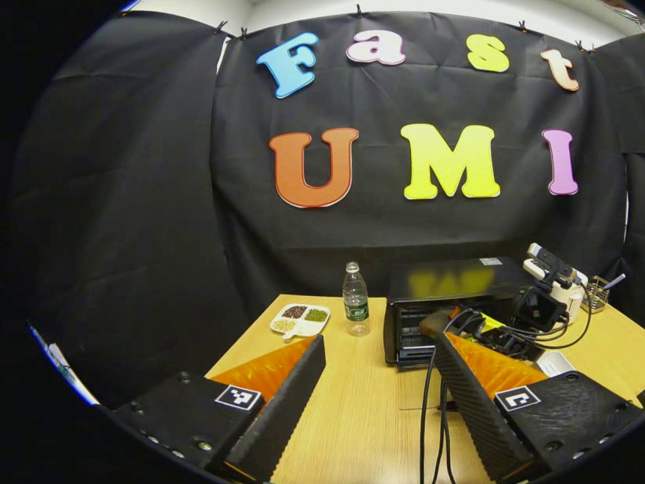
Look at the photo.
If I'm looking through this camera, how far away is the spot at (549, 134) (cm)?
52.7 centimetres
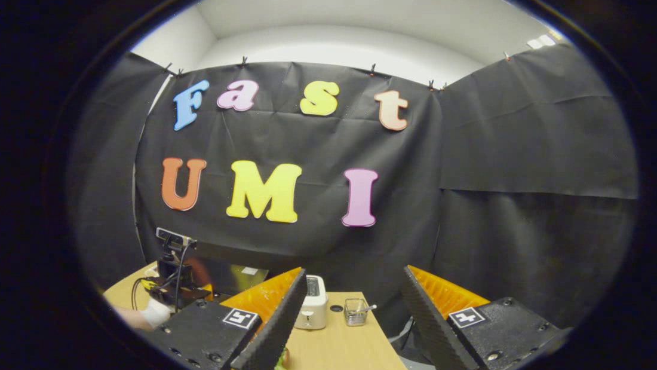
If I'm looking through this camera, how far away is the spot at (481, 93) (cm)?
60.2 centimetres
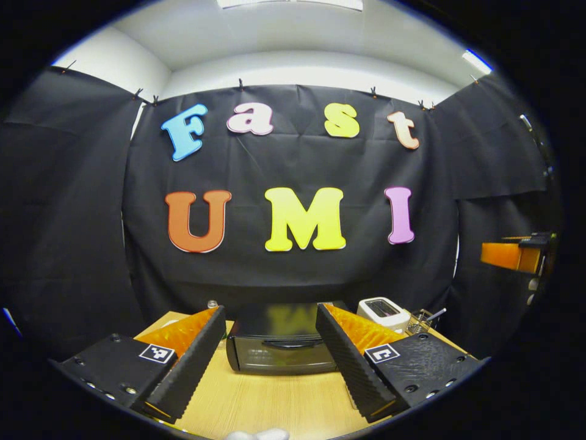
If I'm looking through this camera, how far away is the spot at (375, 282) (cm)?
76.7 centimetres
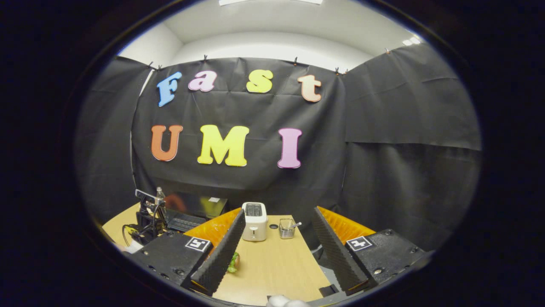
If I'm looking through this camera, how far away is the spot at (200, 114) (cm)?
85.2 centimetres
